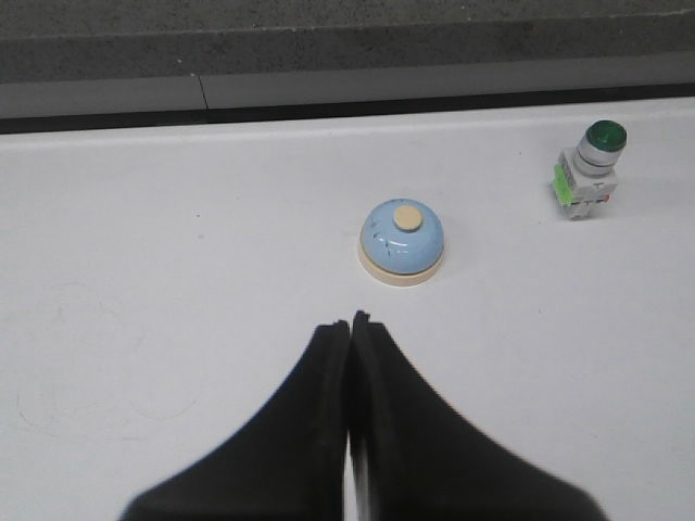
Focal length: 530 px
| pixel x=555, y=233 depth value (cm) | 40 |
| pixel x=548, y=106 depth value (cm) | 47 |
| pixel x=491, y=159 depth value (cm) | 44 |
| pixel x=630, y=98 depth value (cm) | 48 |
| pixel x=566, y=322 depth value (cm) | 36 |
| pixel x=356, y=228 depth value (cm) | 41 |
